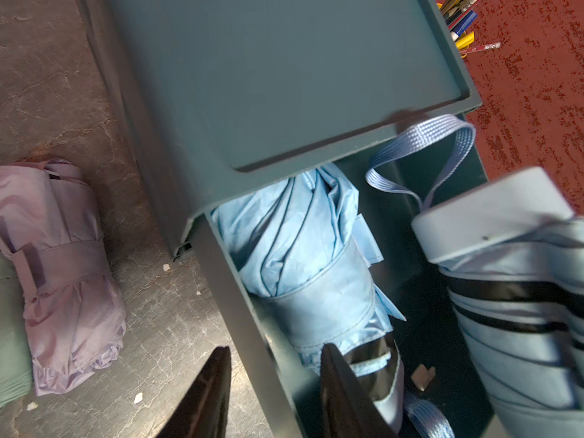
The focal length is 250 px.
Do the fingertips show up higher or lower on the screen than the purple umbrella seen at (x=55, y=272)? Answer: Lower.
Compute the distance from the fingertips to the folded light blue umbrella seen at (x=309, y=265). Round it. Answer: Approx. 4 cm.
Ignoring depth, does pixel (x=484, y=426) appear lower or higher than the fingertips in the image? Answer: Lower.
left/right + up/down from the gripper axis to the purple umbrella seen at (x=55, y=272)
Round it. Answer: Left 16 cm, then down 3 cm.
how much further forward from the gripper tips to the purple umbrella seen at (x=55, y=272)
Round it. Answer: Approx. 8 cm.
